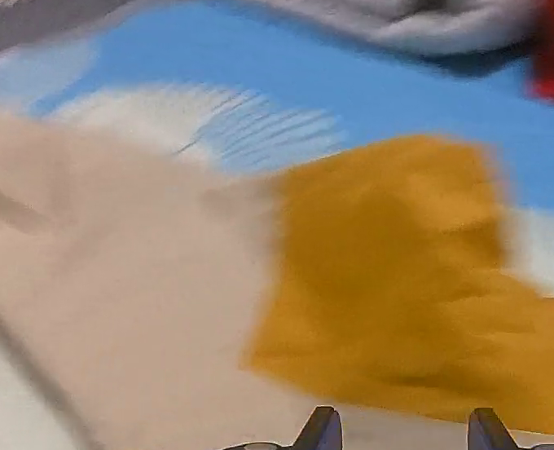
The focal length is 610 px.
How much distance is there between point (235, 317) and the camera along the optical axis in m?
0.284

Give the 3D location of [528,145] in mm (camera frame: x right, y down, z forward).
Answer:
(210, -70, 479)

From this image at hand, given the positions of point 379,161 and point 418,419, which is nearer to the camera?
point 418,419

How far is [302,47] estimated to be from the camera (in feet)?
1.918

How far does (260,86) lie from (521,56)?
1.122 feet

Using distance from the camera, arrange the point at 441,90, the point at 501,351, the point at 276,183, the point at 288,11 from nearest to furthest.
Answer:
the point at 501,351 → the point at 276,183 → the point at 441,90 → the point at 288,11

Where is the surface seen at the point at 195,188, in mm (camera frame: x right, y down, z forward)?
(-50, -22, 365)

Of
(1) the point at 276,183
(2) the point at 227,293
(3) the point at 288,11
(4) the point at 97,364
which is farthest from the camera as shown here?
(3) the point at 288,11

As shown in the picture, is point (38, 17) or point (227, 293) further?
point (38, 17)

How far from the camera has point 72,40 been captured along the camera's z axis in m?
0.564

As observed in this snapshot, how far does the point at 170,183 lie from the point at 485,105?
317mm

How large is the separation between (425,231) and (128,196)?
0.191 meters

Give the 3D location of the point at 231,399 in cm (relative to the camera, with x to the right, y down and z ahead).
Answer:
(-2.1, 7.2, 24.5)

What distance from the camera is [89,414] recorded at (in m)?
0.235

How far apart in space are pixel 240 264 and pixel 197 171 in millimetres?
95

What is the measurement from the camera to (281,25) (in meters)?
0.626

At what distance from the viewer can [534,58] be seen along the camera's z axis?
63.7 cm

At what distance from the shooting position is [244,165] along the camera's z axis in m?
0.407

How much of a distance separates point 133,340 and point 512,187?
29.4cm

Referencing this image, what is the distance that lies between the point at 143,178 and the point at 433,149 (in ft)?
0.623

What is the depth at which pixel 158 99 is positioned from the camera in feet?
1.558

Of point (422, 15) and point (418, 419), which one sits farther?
point (422, 15)

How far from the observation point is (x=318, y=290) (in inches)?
11.04
